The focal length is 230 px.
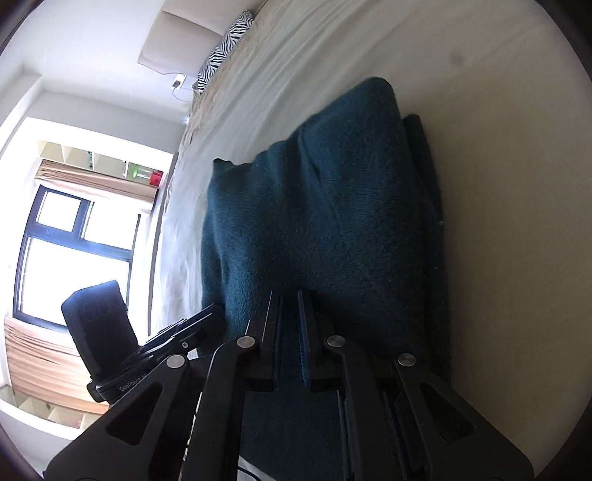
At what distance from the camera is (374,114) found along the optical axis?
0.346ft

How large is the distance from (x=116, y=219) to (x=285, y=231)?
2771 millimetres

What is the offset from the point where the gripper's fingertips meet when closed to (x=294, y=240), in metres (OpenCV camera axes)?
(0.001, -0.036, 0.007)

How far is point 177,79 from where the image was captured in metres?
1.360

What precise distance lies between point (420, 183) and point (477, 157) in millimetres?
40

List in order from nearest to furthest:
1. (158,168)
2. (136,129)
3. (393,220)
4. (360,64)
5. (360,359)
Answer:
(360,359) < (393,220) < (360,64) < (136,129) < (158,168)

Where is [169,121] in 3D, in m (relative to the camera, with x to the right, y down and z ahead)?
(-1.162, -1.135, 1.772)

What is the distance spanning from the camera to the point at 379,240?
9.4 centimetres

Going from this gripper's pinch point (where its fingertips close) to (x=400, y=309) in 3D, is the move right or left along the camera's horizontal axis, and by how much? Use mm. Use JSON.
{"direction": "right", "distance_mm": 44}

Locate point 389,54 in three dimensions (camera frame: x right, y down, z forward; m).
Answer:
(0.083, -0.155, 0.132)

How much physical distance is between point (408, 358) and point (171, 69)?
1.992 meters

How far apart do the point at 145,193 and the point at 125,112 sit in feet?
2.994

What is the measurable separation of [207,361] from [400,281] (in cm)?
8.1

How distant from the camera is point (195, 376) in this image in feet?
0.213

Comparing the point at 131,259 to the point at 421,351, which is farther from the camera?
the point at 131,259

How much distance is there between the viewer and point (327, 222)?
12.1cm

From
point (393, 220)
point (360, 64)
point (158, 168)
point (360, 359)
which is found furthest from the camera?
point (158, 168)

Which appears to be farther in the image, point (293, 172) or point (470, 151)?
point (293, 172)

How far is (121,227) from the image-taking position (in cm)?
209.1

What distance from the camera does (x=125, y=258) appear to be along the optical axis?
2.034 metres

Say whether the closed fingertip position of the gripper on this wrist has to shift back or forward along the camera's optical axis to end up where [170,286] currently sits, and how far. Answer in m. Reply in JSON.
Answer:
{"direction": "forward", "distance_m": 0.391}

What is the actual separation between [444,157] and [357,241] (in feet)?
0.233

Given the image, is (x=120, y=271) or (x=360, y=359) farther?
(x=120, y=271)

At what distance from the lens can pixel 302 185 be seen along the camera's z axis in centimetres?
14.4

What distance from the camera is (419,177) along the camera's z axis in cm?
10.0

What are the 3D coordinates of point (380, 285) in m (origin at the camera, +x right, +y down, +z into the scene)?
(0.038, 0.019, 0.091)

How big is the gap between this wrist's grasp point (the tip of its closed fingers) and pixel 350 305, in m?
0.038
